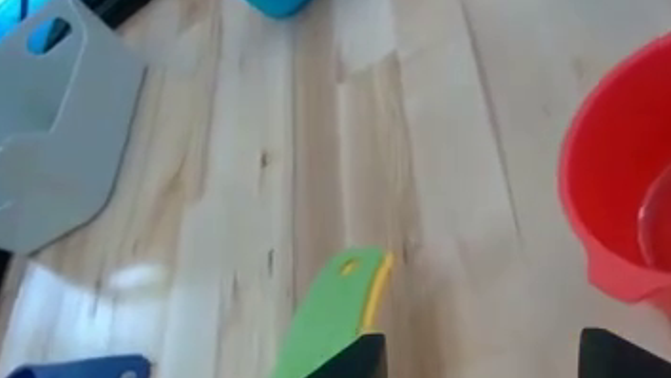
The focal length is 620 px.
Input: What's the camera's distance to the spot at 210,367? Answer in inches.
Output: 12.9 inches or so.
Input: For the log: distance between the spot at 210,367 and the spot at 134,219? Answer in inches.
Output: That's roughly 6.7 inches.
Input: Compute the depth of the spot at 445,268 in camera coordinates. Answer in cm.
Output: Close to 26.0 centimeters.
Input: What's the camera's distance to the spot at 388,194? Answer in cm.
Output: Approximately 30.6 centimeters.
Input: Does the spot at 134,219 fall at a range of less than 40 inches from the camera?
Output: Yep.
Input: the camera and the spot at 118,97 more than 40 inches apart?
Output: Nope.
